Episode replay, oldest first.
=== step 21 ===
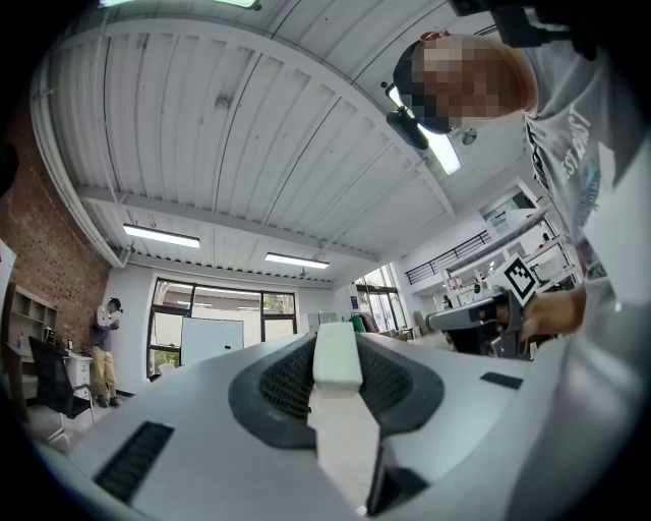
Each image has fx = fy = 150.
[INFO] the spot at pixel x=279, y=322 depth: 11.3 ft
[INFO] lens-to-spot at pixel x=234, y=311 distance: 9.5 ft
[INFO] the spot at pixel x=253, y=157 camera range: 4.4 ft
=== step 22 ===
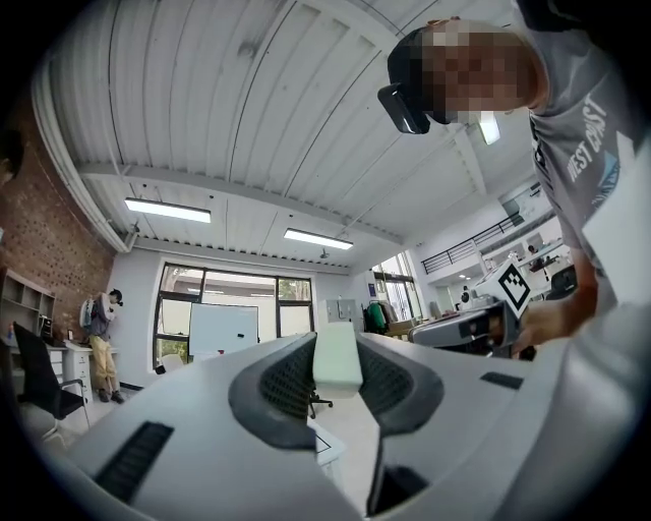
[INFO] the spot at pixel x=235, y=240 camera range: 8.7 ft
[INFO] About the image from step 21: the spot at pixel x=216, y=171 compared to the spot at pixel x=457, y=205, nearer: the spot at pixel x=216, y=171
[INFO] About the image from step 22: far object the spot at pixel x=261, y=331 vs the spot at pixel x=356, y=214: the spot at pixel x=261, y=331
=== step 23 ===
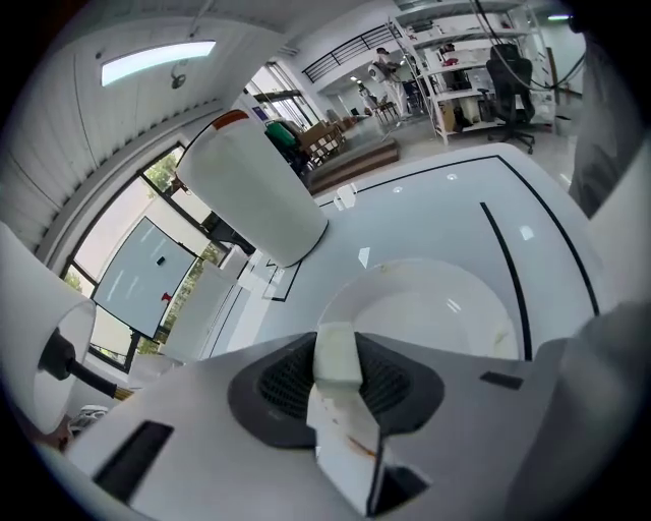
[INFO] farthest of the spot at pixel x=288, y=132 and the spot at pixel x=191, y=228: the spot at pixel x=288, y=132
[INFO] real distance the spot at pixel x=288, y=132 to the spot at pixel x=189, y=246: 10.0 ft
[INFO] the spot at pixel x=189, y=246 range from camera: 6.6 ft
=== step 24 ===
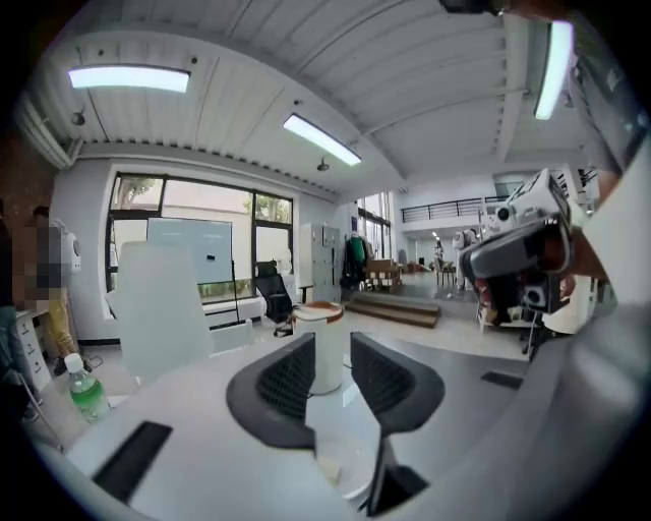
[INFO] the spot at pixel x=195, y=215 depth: 7.0 ft
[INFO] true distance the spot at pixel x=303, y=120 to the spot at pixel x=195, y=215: 7.6 ft
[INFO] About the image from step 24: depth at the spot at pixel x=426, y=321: 6.9 ft
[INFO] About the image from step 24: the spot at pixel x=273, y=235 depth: 10.3 ft
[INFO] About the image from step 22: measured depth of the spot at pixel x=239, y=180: 5.2 ft
